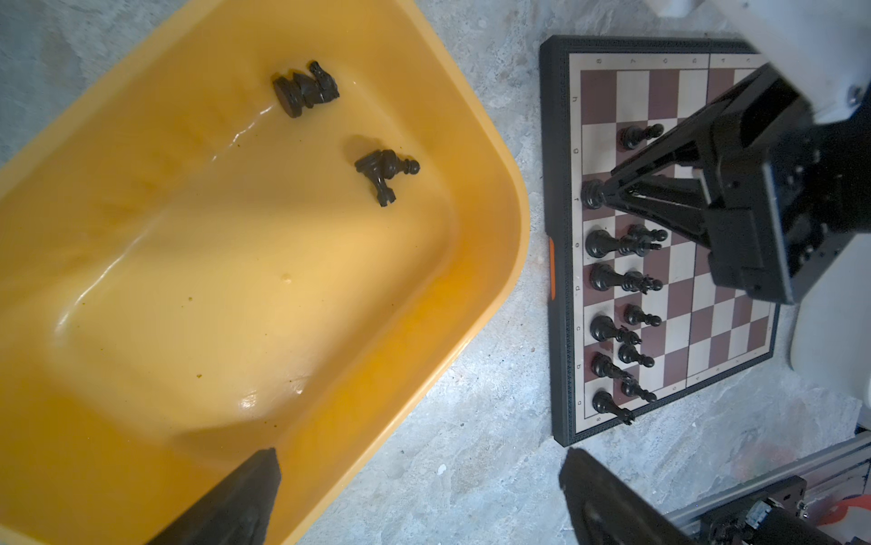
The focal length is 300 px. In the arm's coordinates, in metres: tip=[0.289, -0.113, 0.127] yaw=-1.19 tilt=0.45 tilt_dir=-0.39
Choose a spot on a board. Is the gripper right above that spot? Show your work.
Board: pixel (615, 84)
Going straight down, the gripper lands at: (361, 346)
Offset right in the image ≈ 0.181 m
Offset up in the image ≈ 0.168 m
Image right, in the arm's axes = (cos(yaw), sin(yaw)) = (cos(-1.19), sin(-1.19)) = (0.372, -0.928)
Image up, in the arm's axes = (-sin(yaw), cos(yaw)) = (0.928, 0.372)
Move = offset right × image right + offset up × image up = 0.181 × (0.372, -0.928) + 0.168 × (0.928, 0.372) = (0.223, -0.105) m
Target = tip + move = (0.289, -0.113) + (0.223, -0.105) = (0.512, -0.218) m
Distance to move = √(0.223² + (-0.105)²) = 0.246 m
Lined up (within 0.02 m)? 0.246 ≥ 0.02, so no
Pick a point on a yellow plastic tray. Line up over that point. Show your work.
Yellow plastic tray: pixel (231, 311)
Going straight down, the gripper lands at: (361, 346)
Offset right in the image ≈ -0.074 m
Offset up in the image ≈ 0.028 m
Image right, in the arm's axes = (cos(yaw), sin(yaw)) = (cos(-1.19), sin(-1.19)) = (0.372, -0.928)
Image up, in the arm's axes = (-sin(yaw), cos(yaw)) = (0.928, 0.372)
Move = offset right × image right + offset up × image up = -0.074 × (0.372, -0.928) + 0.028 × (0.928, 0.372) = (-0.002, 0.079) m
Target = tip + move = (0.289, -0.113) + (-0.002, 0.079) = (0.287, -0.034) m
Distance to move = √((-0.002)² + 0.079²) = 0.079 m
Lined up already (within 0.02 m)? 0.079 ≥ 0.02, so no
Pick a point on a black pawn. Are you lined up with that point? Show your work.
Black pawn: pixel (603, 402)
Going straight down, the gripper lands at: (361, 346)
Offset right in the image ≈ 0.197 m
Offset up in the image ≈ -0.060 m
Image right, in the arm's axes = (cos(yaw), sin(yaw)) = (cos(-1.19), sin(-1.19)) = (0.372, -0.928)
Image up, in the arm's axes = (-sin(yaw), cos(yaw)) = (0.928, 0.372)
Move = offset right × image right + offset up × image up = 0.197 × (0.372, -0.928) + (-0.060) × (0.928, 0.372) = (0.018, -0.205) m
Target = tip + move = (0.289, -0.113) + (0.018, -0.205) = (0.307, -0.318) m
Distance to move = √(0.018² + (-0.205)²) = 0.206 m
Lined up (within 0.02 m)? 0.206 ≥ 0.02, so no
